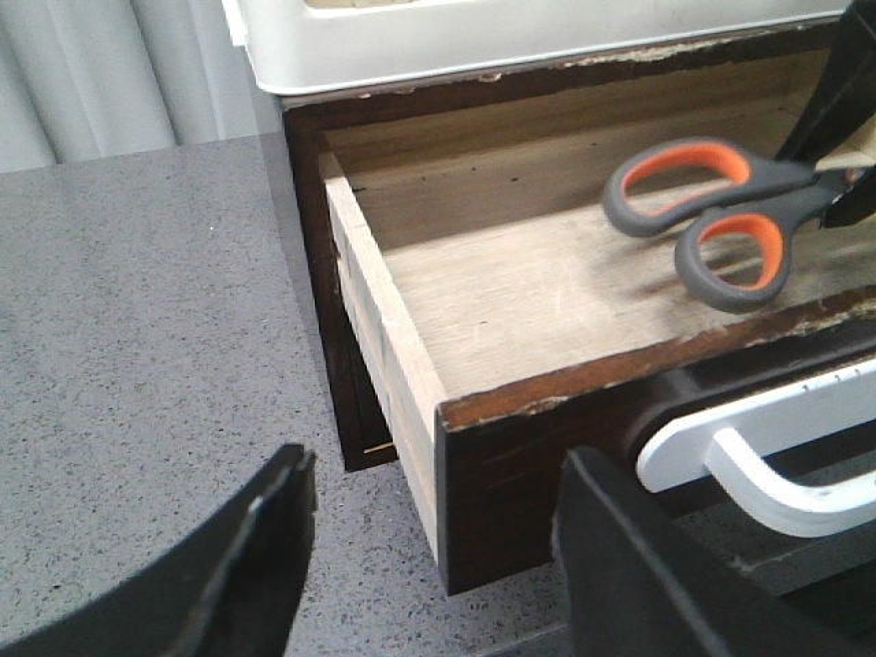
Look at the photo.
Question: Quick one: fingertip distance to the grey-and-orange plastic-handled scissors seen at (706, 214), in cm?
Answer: Roughly 20.4 cm.

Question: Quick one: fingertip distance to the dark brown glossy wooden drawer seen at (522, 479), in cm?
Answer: Roughly 6.2 cm.

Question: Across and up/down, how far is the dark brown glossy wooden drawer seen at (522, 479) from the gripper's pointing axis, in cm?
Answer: Right by 2.2 cm / down by 3.2 cm.

